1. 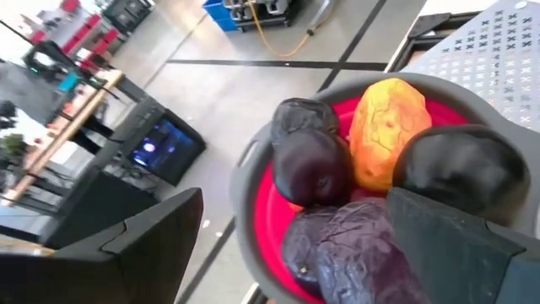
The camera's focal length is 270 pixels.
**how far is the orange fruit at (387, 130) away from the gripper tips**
10.0 centimetres

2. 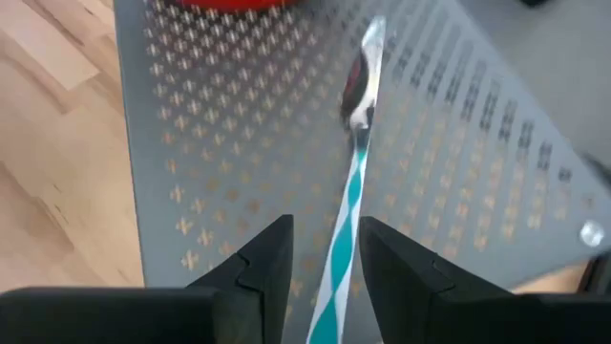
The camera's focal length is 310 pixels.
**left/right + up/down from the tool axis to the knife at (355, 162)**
1.6 centimetres to the right and 0.6 centimetres up

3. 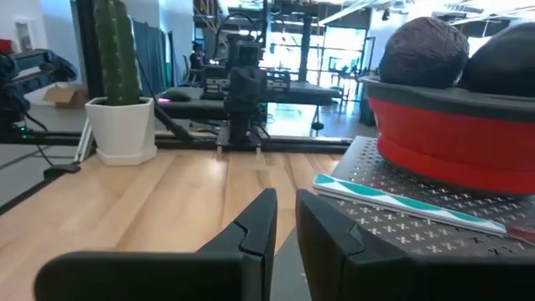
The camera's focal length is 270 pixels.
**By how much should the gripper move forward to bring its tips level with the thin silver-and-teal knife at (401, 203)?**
6.2 centimetres

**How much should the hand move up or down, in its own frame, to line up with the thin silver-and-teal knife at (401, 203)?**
4.0 centimetres down

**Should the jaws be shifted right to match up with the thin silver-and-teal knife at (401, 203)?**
yes

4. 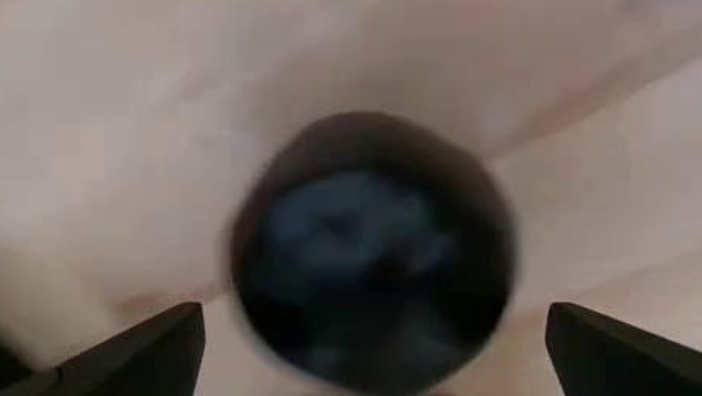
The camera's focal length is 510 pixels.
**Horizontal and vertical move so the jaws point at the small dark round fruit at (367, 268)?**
0.4 centimetres to the left and 2.3 centimetres up

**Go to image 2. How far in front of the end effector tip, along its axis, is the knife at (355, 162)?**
5.4 centimetres

